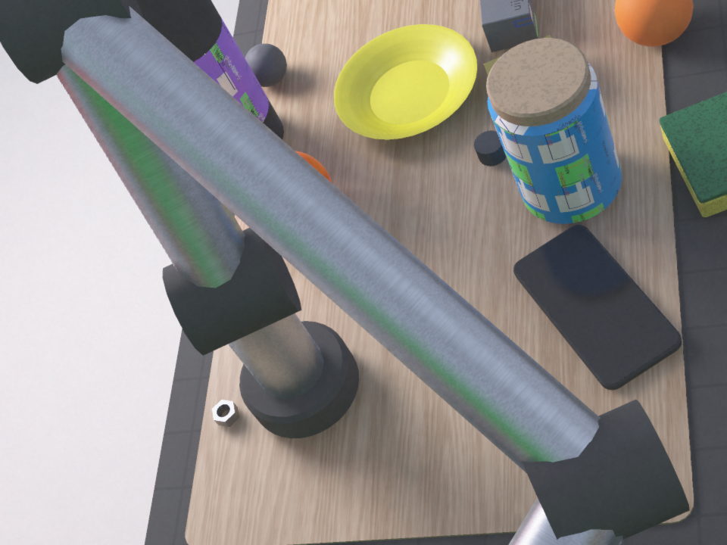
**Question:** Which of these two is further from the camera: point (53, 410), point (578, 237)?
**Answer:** Point (53, 410) is the farther one.

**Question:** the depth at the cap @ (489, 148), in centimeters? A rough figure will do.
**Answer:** Somewhere near 115 cm.

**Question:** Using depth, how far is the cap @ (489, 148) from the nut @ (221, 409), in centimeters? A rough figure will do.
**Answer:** Estimated: 33 cm.

